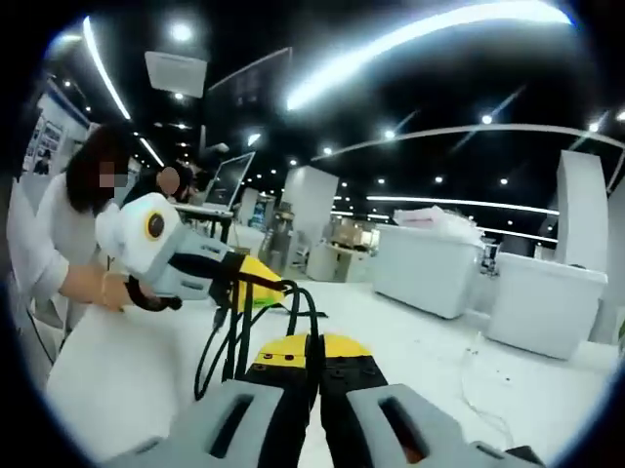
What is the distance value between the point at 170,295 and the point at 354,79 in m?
3.007

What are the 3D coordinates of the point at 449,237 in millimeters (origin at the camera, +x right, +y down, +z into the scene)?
(398, 10, 556)

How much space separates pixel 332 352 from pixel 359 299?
616 millimetres

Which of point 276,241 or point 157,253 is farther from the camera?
point 276,241

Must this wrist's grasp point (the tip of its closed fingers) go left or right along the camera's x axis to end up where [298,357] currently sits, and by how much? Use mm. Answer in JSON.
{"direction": "left", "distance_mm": 21}

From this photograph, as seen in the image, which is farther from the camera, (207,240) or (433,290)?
(433,290)

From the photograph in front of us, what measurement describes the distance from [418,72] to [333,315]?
269.5 cm

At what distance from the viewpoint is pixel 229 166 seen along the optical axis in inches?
33.46

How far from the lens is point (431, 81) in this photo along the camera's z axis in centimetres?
173.5

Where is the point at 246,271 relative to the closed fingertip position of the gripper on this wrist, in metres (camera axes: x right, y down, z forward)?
(-0.081, -0.021, 0.053)

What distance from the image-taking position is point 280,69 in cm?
57.9

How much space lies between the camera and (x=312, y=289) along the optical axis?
0.686 meters

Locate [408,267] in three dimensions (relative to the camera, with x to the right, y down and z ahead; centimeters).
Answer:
(31.1, 12.0, 68.9)

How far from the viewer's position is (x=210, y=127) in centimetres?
87.0

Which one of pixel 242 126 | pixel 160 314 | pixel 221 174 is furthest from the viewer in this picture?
pixel 221 174

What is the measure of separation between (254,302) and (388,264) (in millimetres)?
687

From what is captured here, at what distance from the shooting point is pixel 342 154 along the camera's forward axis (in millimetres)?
4512

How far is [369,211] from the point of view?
5359 mm

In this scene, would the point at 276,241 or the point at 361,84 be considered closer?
the point at 276,241

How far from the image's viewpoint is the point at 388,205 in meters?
5.157

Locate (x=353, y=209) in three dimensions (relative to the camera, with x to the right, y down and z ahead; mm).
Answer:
(843, -680, 5508)

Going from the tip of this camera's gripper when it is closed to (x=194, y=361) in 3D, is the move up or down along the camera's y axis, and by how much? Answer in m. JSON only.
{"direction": "down", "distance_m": 0.100}

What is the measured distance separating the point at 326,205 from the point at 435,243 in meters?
4.753

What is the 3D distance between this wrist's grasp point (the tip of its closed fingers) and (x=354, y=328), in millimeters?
335

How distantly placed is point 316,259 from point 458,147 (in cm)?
340.6

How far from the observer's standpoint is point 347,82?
2267 mm

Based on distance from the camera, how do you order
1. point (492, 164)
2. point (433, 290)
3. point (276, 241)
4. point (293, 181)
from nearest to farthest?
point (276, 241), point (433, 290), point (492, 164), point (293, 181)
